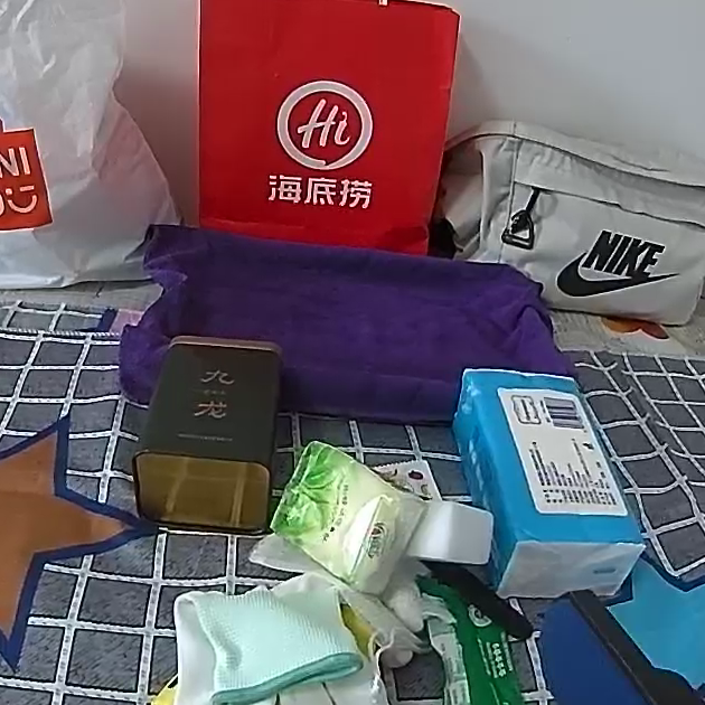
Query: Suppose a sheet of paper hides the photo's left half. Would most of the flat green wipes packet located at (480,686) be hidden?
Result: no
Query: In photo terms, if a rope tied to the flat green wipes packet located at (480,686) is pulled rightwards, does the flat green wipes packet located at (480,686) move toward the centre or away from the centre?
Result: away from the centre
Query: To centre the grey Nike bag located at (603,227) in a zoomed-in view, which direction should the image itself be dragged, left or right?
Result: left
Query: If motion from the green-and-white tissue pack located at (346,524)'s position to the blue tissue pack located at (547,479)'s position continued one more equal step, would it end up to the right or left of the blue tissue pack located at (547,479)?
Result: right
